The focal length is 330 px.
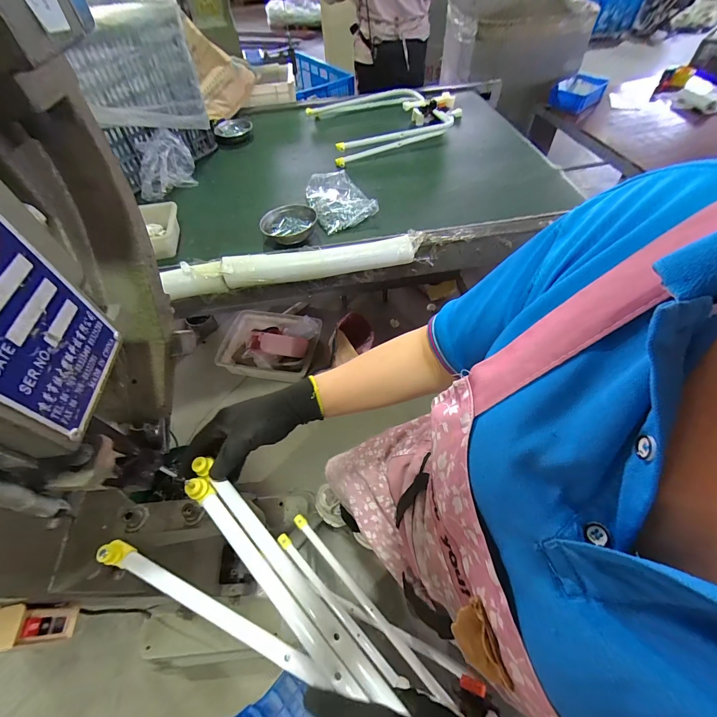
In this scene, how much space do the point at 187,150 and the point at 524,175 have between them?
1148 millimetres

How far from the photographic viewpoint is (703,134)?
172.5cm

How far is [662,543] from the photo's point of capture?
5.97 inches

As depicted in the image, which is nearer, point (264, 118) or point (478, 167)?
point (478, 167)

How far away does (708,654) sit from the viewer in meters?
0.127

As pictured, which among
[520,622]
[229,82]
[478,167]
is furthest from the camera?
[229,82]

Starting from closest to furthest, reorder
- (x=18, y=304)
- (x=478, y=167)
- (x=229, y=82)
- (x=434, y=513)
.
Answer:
(x=18, y=304), (x=434, y=513), (x=478, y=167), (x=229, y=82)

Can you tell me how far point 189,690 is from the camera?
1.036m

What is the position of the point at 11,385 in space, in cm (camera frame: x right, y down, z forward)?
(-14.5, 1.1, 13.9)

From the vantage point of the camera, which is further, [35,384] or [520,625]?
[520,625]

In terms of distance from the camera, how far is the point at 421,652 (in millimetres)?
600

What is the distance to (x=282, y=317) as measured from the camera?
6.127 ft

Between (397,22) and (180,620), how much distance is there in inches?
113.38

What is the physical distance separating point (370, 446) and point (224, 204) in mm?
916

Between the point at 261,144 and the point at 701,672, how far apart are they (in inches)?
62.64

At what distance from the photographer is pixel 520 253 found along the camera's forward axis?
281mm

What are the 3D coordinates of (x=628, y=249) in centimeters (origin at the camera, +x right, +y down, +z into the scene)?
(15.4, -6.2, 18.9)

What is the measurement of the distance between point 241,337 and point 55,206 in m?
1.673

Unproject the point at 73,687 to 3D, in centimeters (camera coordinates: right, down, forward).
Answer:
(-88.6, 102.3, 103.2)

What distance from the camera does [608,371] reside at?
0.582 feet

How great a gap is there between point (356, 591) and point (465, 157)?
4.509ft

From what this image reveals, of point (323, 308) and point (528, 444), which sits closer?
point (528, 444)

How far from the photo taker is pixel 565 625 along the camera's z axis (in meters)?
0.162
